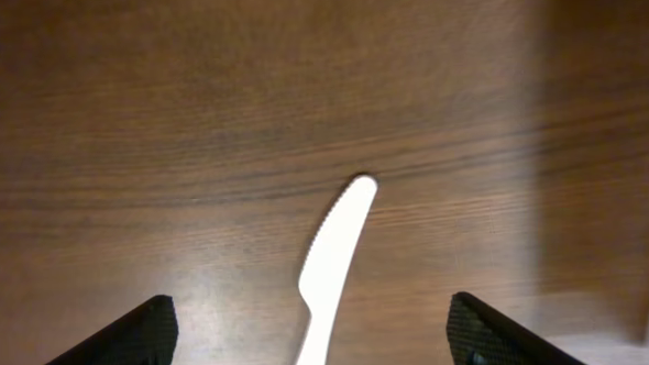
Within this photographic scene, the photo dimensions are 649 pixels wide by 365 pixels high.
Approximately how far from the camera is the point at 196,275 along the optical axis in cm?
19.1

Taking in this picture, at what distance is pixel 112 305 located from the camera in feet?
0.662

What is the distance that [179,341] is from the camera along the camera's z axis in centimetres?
21.0

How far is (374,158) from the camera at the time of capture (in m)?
0.163

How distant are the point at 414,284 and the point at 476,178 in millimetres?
64

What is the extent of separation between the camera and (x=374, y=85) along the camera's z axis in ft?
0.495

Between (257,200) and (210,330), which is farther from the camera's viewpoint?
(210,330)

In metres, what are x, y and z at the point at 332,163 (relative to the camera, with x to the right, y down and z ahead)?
(0.004, -0.009, 0.164)

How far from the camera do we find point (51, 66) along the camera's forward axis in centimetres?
15.3

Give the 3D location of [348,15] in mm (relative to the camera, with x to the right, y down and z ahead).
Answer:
(9, -66, 141)

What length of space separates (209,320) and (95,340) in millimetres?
146

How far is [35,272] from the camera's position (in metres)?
0.196

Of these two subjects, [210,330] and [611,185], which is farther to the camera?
[210,330]

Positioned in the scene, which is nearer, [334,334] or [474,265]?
[474,265]

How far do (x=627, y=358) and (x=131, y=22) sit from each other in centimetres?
30.2

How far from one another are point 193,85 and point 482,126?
0.415 feet

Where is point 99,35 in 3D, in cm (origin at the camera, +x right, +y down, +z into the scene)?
(-9.5, -6.2, 14.8)

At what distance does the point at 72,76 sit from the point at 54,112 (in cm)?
2.1

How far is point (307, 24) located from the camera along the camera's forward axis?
14.3 cm

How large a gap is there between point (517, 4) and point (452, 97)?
0.131ft

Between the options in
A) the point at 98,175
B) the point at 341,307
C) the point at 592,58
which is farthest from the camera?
the point at 341,307

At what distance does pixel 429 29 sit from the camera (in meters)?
0.142

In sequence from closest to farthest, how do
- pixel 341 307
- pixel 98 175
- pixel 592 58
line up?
pixel 592 58 → pixel 98 175 → pixel 341 307
